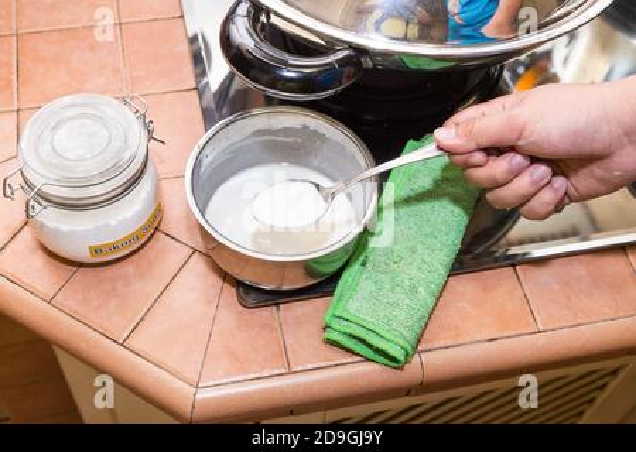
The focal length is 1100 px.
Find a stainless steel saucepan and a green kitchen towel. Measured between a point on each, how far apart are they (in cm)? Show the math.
Stainless steel saucepan: pixel (277, 149), depth ~ 90.7 cm
Green kitchen towel: pixel (402, 260), depth ~ 84.8 cm
Offset across the image ~ 13.3 cm
Depth offset = 90.7 - 84.8 = 5.9 cm
Straight-line distance = sqrt(offset across the image**2 + depth offset**2) = sqrt(13.3**2 + 5.9**2) = 14.5 cm
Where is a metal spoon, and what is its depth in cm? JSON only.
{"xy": [362, 177], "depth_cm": 84.1}
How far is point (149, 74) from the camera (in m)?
0.96
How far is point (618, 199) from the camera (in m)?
0.93
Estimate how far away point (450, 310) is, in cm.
87.1
